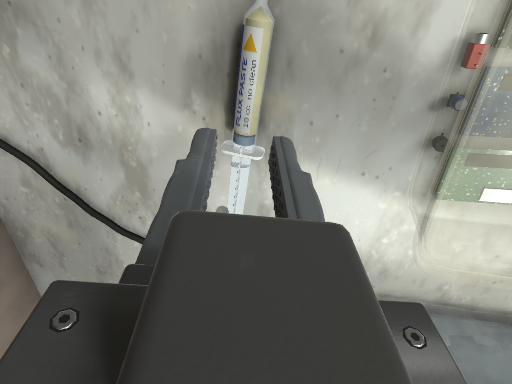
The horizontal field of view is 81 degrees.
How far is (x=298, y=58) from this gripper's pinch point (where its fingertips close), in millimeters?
58

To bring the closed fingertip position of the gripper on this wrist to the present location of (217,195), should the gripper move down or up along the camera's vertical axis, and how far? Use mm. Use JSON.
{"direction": "down", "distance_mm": 28}

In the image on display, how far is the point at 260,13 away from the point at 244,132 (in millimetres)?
62

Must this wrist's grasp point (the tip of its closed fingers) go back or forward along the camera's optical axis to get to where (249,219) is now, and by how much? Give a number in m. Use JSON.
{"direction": "back", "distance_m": 0.116}

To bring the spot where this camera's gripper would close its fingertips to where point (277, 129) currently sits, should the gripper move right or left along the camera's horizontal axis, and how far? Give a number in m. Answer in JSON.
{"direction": "right", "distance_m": 0.021}

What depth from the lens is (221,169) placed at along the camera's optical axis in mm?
215

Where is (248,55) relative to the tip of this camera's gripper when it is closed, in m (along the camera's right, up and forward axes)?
(0.003, 0.045, -0.011)

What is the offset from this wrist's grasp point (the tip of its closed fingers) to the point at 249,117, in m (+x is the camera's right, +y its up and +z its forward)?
(0.003, 0.018, 0.007)

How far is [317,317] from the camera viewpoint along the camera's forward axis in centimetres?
3.6

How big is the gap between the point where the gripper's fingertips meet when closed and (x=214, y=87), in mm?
47

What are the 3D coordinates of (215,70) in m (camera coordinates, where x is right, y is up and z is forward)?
(-0.024, 0.073, 0.179)

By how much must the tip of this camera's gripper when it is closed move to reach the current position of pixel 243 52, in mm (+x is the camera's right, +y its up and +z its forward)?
(0, 47, -10)

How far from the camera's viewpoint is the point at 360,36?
0.156 meters

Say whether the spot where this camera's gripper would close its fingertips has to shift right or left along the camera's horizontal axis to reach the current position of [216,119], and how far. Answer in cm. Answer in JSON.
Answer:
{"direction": "left", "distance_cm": 1.9}

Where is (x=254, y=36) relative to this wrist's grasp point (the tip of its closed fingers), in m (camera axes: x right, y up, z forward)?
(0.006, 0.053, -0.017)

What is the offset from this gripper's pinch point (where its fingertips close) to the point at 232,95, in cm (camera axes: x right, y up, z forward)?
(-0.8, 3.4, 1.8)

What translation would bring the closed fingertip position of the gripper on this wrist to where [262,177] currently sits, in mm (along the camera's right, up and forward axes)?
(11, -15, 46)

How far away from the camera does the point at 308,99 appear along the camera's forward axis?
178mm
